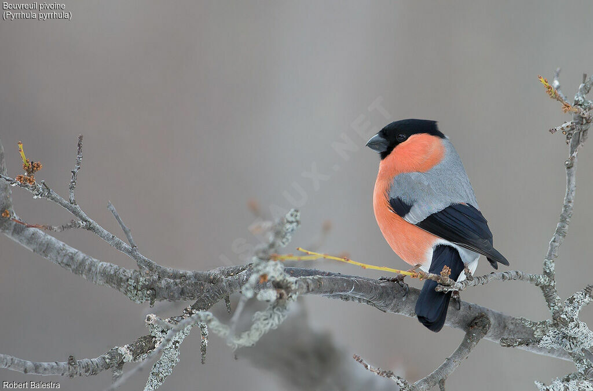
Tell me which of the spot at pixel (204, 281) and the spot at pixel (270, 271) is more distant from the lens.
the spot at pixel (204, 281)
Distance of the yellow twig seen at (340, 259) from the lens? In inches, please.
around 19.8 inches
Which lies at the greater depth: the spot at pixel (459, 235) or the spot at pixel (284, 289)?
the spot at pixel (459, 235)
